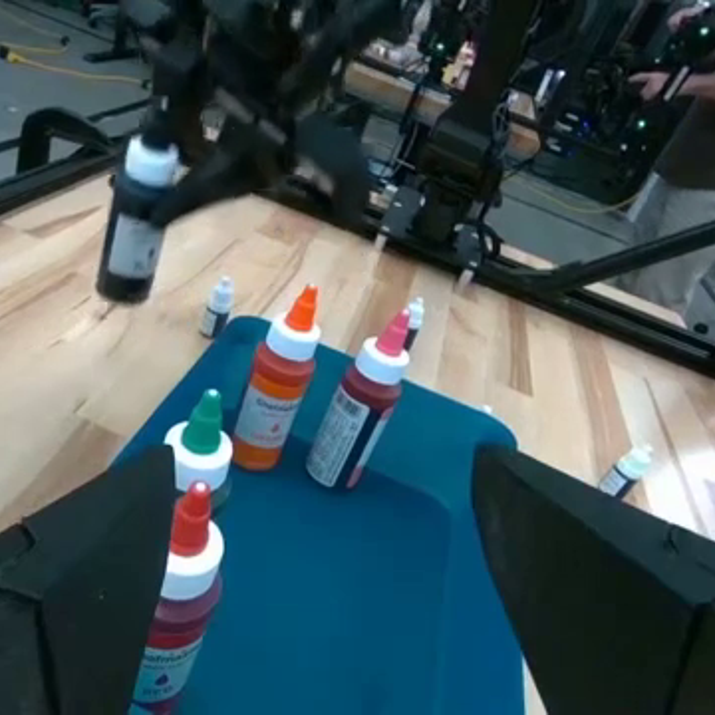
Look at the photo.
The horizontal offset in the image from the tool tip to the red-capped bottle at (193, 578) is 3 cm to the left.
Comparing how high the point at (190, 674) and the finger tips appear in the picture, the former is lower.
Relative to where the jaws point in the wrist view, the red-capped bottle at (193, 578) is 8 cm down.
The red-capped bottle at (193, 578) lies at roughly 20 cm from the camera.
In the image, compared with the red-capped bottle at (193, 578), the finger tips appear higher.
